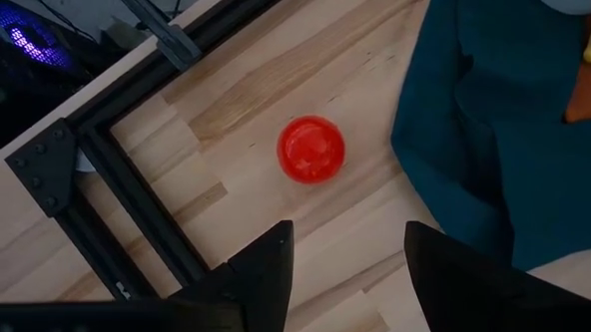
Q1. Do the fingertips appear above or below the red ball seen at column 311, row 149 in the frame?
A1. Below.

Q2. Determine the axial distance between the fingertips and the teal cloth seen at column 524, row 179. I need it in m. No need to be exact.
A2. About 0.13 m.

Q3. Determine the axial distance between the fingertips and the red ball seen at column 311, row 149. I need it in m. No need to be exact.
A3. About 0.14 m.

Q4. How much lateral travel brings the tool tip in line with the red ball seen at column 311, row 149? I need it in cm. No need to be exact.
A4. Left 2 cm.

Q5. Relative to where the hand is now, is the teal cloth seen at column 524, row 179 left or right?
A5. Right.

